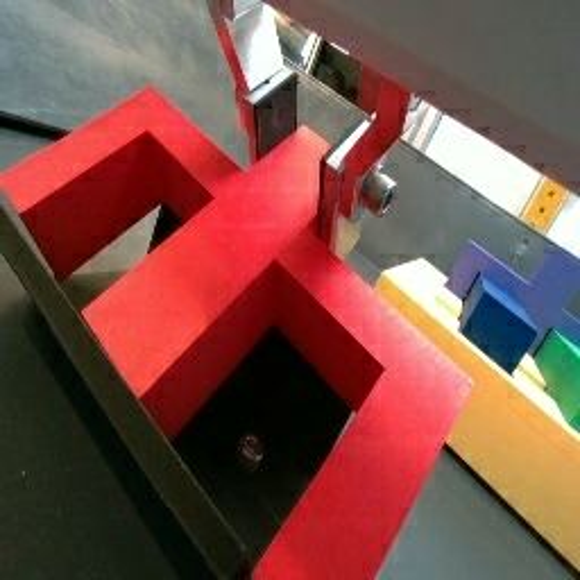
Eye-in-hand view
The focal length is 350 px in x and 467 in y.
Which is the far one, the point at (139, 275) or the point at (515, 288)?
Farther: the point at (515, 288)
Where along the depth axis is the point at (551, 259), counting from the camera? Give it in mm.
323 millimeters or so.
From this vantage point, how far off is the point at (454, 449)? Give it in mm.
I'd say 235 millimeters.
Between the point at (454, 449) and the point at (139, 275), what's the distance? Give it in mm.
Around 219 millimeters.
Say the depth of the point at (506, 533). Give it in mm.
The depth is 204 millimeters.
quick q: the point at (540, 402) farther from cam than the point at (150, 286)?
Yes
